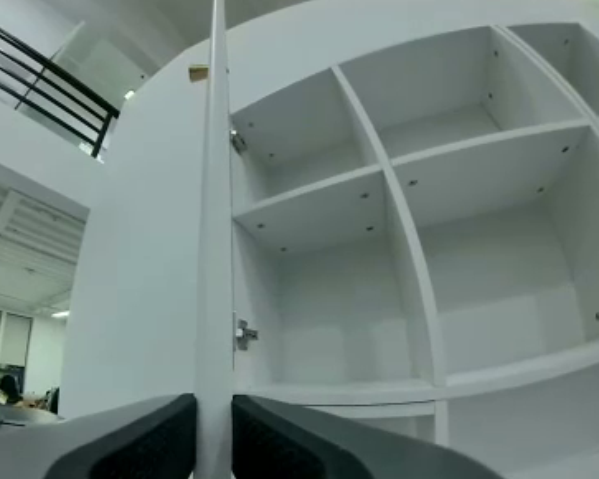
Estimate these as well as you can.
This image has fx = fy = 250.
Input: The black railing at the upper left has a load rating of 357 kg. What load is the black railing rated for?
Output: The black railing is rated for 357 kg.
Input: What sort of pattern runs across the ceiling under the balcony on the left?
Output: Parallel lines or ridges
Input: Between the cabinet door near (218, 194) and the point at (144, 131), which is further from where the shot was taken?
Output: the point at (144, 131)
Input: How distant is the cabinet door near (218, 194) from the point at (71, 70)?
Output: about 4584 millimeters
Input: Less than 720 millimeters from the camera: is that where the point at (344, 218) is? Yes or no?
Output: yes
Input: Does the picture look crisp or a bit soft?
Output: A bit soft
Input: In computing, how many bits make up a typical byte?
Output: Eight bits
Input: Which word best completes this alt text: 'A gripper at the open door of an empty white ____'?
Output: Cabinet
